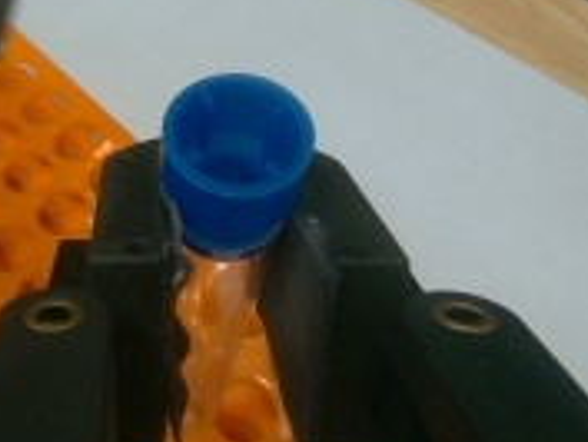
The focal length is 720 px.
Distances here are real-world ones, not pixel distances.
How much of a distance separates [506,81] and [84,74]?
20.4 centimetres

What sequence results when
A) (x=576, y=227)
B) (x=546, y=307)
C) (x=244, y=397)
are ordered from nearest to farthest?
(x=244, y=397)
(x=546, y=307)
(x=576, y=227)

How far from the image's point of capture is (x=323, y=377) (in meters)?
0.080

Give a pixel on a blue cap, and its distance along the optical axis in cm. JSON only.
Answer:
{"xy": [240, 164], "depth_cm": 7.6}

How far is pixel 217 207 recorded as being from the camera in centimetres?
7.0

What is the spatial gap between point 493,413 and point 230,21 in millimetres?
338

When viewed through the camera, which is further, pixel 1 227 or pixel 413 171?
pixel 413 171

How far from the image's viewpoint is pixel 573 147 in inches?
13.67

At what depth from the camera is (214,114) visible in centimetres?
7.6

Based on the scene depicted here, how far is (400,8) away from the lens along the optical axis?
39.4 cm

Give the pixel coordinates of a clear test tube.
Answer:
(224, 304)

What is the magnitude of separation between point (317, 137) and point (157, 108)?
7.5cm

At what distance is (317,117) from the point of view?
342 mm

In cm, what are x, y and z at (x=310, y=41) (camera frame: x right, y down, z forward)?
(0.8, -9.1, 37.1)

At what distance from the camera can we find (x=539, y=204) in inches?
12.87

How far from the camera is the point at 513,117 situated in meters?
0.354

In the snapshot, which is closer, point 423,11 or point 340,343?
point 340,343

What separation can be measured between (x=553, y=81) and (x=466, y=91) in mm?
43

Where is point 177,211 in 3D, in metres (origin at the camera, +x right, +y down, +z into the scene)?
(-0.012, -0.001, 0.072)
